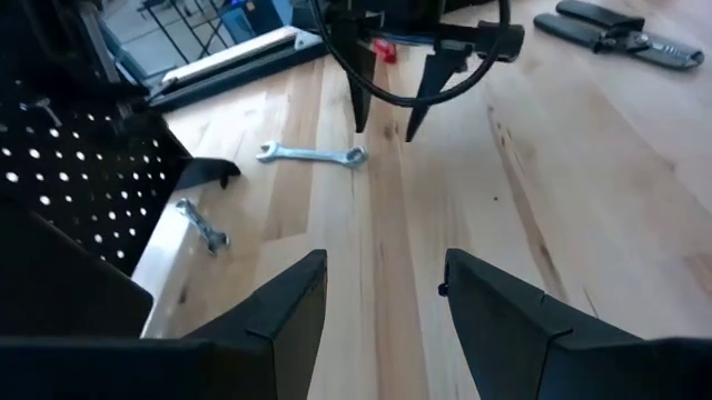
Taken left-right from the claw, the silver wrench at 312,156 is located 5.9 cm left.
The fingertips would come level with the silver wrench at 312,156 after a forward move of 26.8 cm.
Taken left-right from the claw, the peg board at 78,183 is located 23.8 cm left.
Counting only the direction the gripper points, the peg board at 78,183 is ahead of the jaw tips by 18.0 cm.
